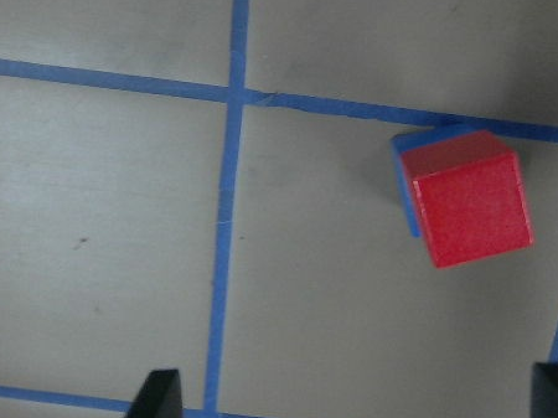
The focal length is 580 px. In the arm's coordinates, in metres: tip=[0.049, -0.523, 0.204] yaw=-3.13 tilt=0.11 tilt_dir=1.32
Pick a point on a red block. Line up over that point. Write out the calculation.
Red block: pixel (463, 177)
Spot straight below the gripper: (338, 189)
Gap right in the image ≈ 0.056 m
Gap up in the image ≈ 0.028 m
Image right, in the arm's axes = (cos(yaw), sin(yaw)) = (cos(-3.13), sin(-3.13)) = (-1.000, -0.012)
Image up, in the arm's axes = (-sin(yaw), cos(yaw)) = (0.012, -1.000)
Move = gap right × image right + gap up × image up = 0.056 × (-1.000, -0.012) + 0.028 × (0.012, -1.000) = (-0.056, -0.029) m
Goal = tip + move = (0.049, -0.523) + (-0.056, -0.029) = (-0.007, -0.552) m
Distance to move = √((-0.056)² + (-0.029)²) = 0.063 m
Lined up already (within 0.02 m)? 0.063 ≥ 0.02, so no
